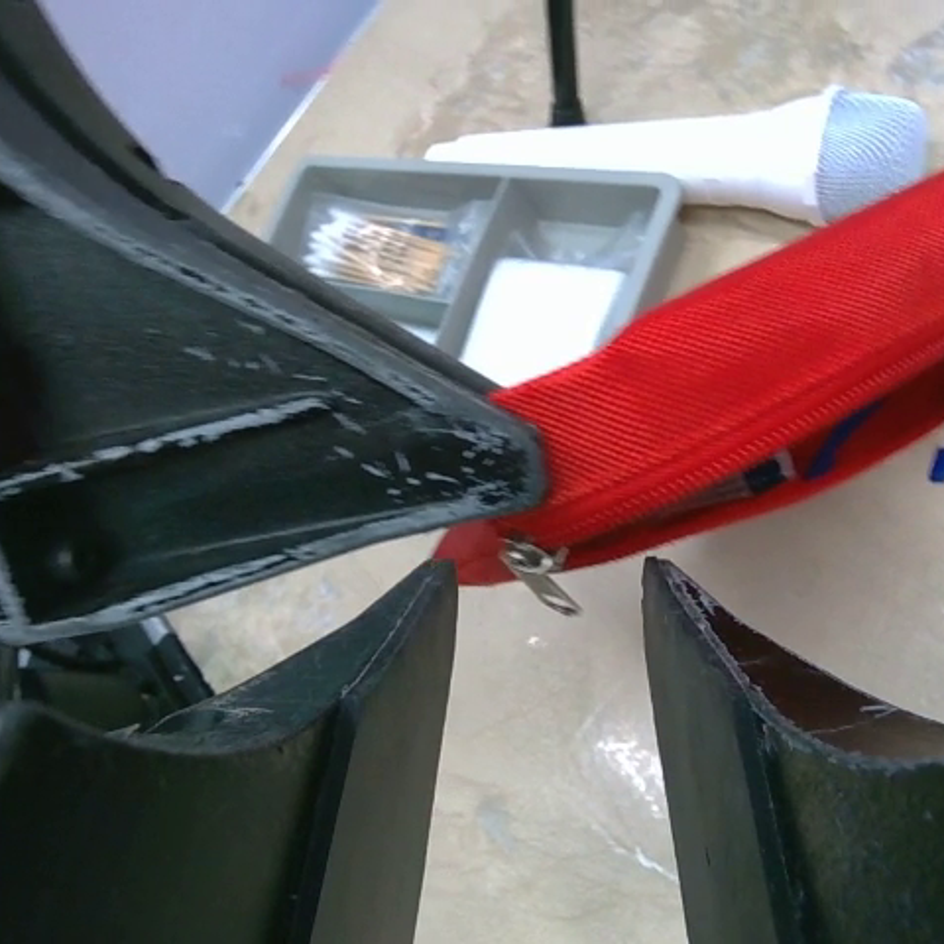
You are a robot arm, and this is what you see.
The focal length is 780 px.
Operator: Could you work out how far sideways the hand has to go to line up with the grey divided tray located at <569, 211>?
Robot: right: 0.9 cm
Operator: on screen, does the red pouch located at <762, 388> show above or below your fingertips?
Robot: above
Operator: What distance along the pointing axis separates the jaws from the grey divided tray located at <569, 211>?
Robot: 23.8 cm
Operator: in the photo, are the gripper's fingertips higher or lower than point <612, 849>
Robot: higher
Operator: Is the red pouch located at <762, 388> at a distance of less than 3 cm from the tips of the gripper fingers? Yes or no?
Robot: no
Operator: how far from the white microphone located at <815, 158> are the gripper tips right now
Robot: 20.8 cm
